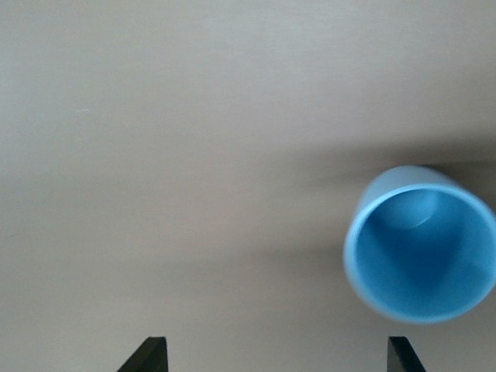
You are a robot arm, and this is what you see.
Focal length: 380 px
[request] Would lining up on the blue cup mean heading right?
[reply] yes
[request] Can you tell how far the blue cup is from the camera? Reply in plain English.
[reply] Close to 10.5 inches.
